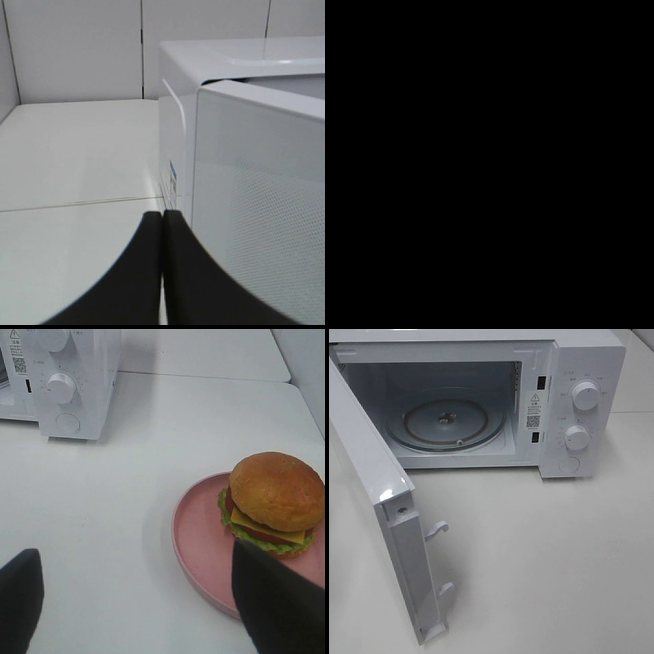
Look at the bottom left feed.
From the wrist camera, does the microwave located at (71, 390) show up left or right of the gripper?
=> Left
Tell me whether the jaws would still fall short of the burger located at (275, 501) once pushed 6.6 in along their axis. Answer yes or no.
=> Yes
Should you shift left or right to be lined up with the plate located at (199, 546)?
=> Right
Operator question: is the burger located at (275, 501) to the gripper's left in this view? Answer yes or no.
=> No
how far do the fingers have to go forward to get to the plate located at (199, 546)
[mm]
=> 257 mm
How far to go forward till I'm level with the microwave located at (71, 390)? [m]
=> 0.367 m
